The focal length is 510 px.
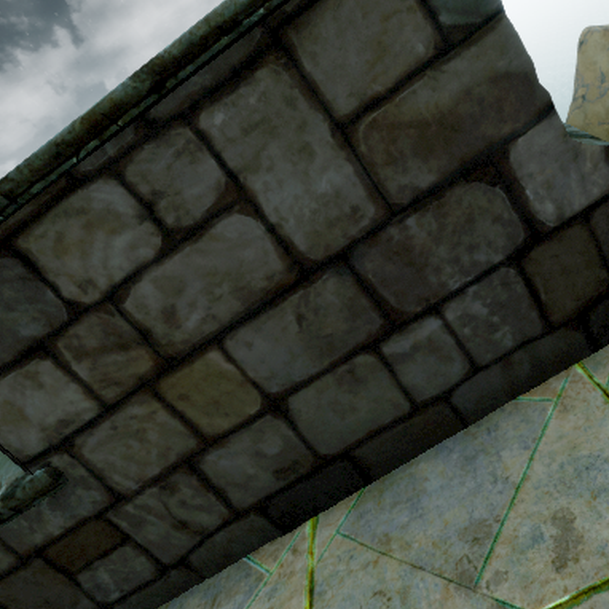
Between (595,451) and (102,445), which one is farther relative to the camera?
(102,445)

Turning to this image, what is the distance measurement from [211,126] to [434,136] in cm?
68

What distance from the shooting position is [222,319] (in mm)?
1787

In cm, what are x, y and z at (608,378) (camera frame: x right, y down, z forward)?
(104, 25, 165)

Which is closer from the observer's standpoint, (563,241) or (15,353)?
(563,241)

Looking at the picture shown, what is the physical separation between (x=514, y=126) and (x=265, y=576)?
1.85m

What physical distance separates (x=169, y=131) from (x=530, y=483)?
154cm

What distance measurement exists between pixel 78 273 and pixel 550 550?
1640mm

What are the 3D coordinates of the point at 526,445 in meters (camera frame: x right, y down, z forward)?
(0.75, 0.47, 1.66)

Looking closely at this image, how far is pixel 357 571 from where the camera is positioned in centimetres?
173

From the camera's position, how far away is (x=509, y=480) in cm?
160

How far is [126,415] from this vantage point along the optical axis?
1.94m

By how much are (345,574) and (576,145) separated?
1.61 m

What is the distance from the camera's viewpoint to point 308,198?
162 cm

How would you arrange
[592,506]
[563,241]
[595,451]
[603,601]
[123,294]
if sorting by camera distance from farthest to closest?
1. [123,294]
2. [563,241]
3. [595,451]
4. [592,506]
5. [603,601]

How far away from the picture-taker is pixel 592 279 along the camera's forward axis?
1680 mm

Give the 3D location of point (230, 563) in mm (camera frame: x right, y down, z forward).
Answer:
(-298, 1075, 2206)

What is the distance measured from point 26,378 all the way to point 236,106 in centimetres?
120

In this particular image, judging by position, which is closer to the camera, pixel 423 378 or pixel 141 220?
pixel 141 220

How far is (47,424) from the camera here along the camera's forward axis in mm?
1974

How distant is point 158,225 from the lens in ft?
5.47

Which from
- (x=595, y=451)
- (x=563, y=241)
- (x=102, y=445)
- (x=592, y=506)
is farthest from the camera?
(x=102, y=445)

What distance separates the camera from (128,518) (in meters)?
2.12
